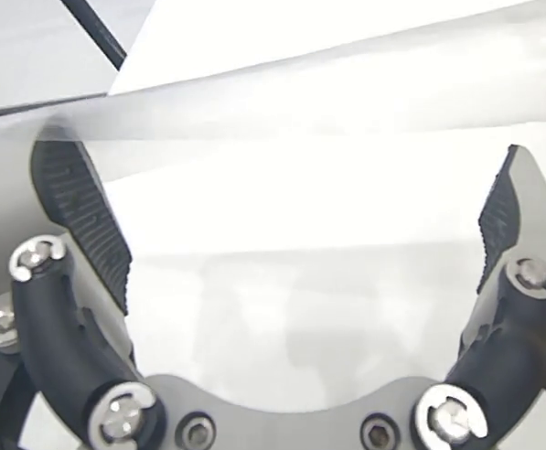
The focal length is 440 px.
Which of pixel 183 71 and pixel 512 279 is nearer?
pixel 512 279

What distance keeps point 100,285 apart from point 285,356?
13.4 cm

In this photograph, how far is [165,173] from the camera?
0.286 m

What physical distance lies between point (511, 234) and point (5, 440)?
109 millimetres

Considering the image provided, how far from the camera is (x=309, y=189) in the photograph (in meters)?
0.246

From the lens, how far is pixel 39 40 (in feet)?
5.360

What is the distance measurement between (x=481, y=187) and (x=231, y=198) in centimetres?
13.6

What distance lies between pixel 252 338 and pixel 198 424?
15.3cm

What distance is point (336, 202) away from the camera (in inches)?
9.35

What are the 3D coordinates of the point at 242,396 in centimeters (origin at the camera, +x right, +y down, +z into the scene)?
(-1.3, 7.5, 21.2)

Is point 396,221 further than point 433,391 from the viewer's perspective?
Yes

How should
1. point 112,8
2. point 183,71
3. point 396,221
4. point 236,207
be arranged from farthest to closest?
point 112,8 → point 183,71 → point 236,207 → point 396,221

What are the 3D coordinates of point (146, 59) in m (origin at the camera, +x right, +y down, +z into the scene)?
(-0.107, -0.138, 0.351)

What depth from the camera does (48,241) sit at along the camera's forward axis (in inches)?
3.18

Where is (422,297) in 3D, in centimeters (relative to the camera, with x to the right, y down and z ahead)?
(6.7, 3.2, 20.3)

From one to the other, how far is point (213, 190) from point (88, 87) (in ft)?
4.329

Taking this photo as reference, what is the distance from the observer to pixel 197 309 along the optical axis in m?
0.238

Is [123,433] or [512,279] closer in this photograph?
[123,433]

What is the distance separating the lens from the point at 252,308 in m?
0.228

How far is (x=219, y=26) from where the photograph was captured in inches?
13.42

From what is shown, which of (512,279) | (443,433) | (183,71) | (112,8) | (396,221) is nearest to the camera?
(443,433)

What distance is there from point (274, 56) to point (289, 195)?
0.389 ft

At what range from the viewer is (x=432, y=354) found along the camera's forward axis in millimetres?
192
